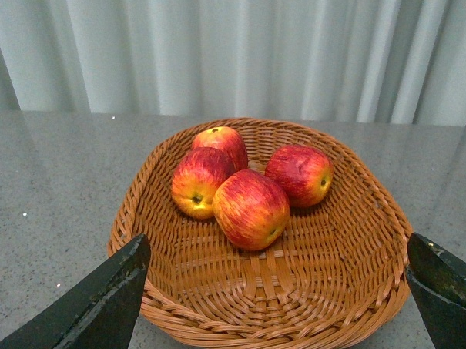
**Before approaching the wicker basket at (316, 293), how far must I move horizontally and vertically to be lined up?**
right: 48 mm, then down: 140 mm

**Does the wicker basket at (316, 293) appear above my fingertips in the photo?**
no

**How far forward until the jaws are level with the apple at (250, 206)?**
134 mm

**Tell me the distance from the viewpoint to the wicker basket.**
250 mm

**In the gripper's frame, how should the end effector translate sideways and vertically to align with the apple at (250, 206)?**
left: 5 mm, then down: 83 mm

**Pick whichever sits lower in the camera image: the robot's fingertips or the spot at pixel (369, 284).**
the spot at pixel (369, 284)

